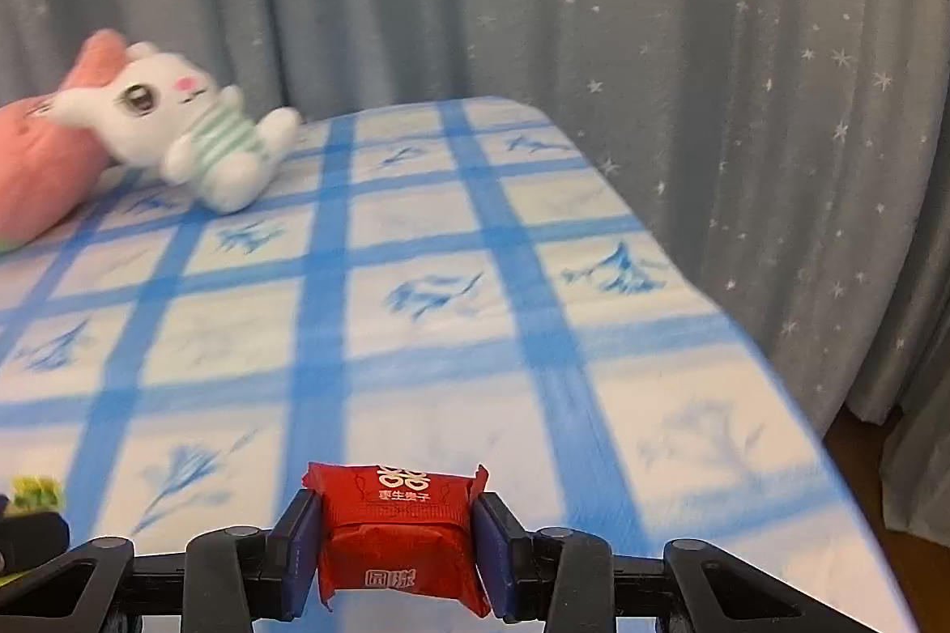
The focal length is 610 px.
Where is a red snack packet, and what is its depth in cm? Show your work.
Location: (396, 529)
Opposite edges: (395, 589), (397, 469)
Size in pixels = √((397 - 395)² + (589 - 469)²) = 120 px
Real size ≈ 2.8 cm
Distance from the camera = focal length · real size / size in pixels = 610 · 2.8 / 120 = 14.2 cm
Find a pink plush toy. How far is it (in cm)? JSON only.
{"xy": [27, 172], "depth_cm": 42.9}
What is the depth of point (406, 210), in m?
0.42
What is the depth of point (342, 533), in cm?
13.1
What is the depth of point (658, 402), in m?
0.26
